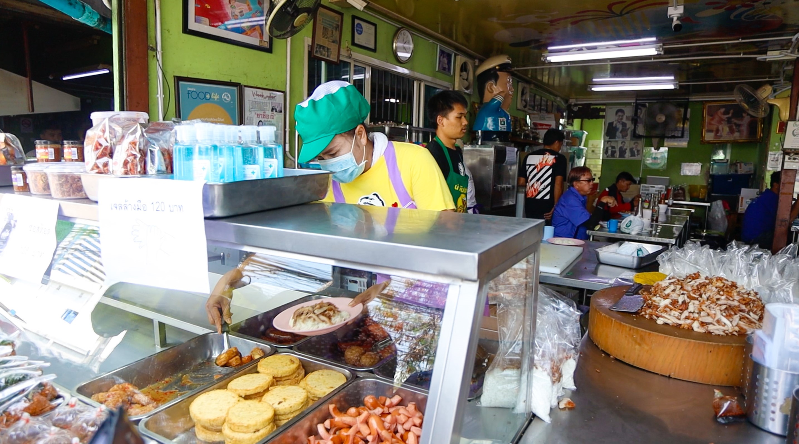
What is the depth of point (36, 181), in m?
1.375
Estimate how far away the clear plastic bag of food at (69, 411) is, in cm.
115.1
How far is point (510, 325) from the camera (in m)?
1.146
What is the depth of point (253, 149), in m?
1.139
